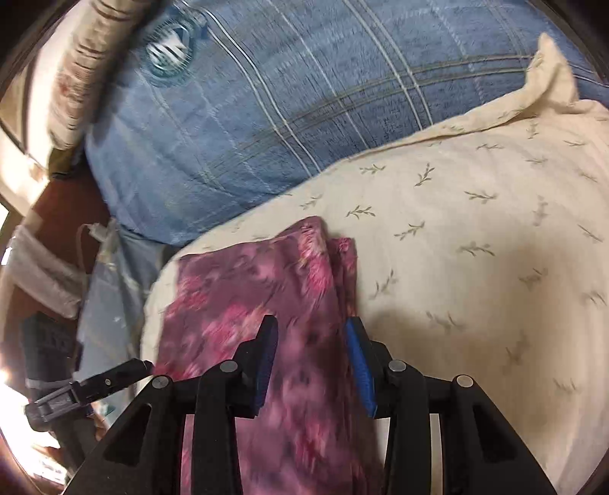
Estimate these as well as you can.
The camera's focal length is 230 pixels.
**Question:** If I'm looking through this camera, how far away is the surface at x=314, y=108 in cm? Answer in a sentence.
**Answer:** It's roughly 24.0 cm from the lens.

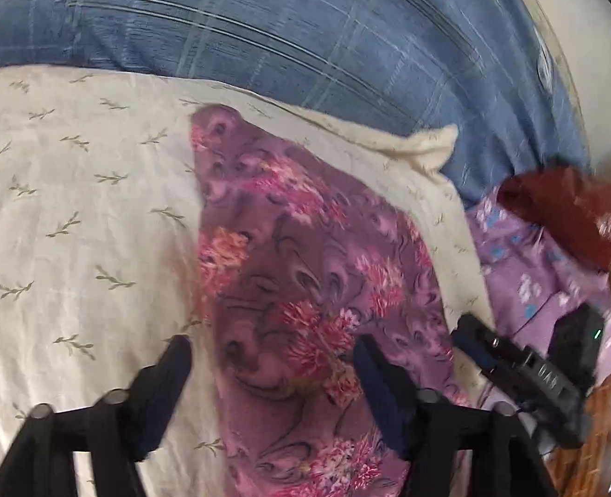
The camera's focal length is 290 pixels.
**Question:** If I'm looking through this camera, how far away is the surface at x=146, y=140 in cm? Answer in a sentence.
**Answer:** It's roughly 17.6 cm from the lens.

